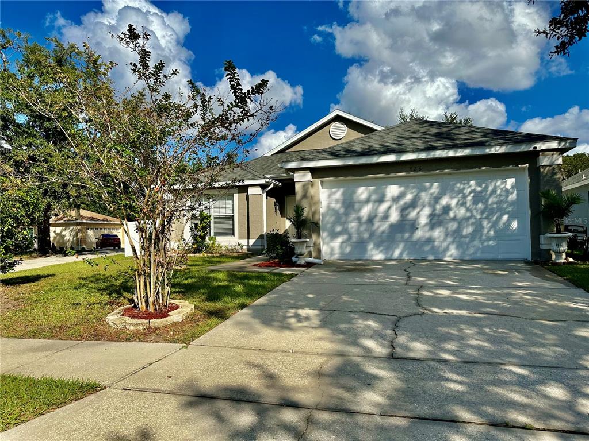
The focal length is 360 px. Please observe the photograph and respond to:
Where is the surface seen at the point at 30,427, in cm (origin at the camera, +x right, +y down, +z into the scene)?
(-193, 151, 263)

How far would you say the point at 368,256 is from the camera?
10.8m

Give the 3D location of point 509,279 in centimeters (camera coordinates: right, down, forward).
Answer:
(427, 117, 715)

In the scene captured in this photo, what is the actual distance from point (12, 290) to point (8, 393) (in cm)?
655

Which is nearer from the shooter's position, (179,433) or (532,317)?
(179,433)

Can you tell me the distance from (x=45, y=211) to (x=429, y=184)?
17.8 m

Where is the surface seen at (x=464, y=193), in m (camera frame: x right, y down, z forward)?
(4.78, -0.77, 10.12)

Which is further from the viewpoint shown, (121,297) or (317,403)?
(121,297)

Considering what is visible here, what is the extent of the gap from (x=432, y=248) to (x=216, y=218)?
862 centimetres

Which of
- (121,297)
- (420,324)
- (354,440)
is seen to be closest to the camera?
(354,440)

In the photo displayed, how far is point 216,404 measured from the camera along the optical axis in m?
2.85

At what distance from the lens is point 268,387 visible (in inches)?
123

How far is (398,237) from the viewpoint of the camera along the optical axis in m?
10.6

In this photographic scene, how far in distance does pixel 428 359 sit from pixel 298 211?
288 inches

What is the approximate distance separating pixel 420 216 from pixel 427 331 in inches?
257

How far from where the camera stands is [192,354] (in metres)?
3.99

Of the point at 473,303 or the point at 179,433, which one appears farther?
the point at 473,303

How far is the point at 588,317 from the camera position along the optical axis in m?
4.67

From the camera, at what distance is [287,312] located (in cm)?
547

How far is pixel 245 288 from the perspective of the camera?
23.3 ft

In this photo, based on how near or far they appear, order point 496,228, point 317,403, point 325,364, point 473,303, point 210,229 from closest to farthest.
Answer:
point 317,403
point 325,364
point 473,303
point 496,228
point 210,229

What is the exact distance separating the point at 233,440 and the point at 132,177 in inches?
154

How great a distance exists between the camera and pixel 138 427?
8.39 feet
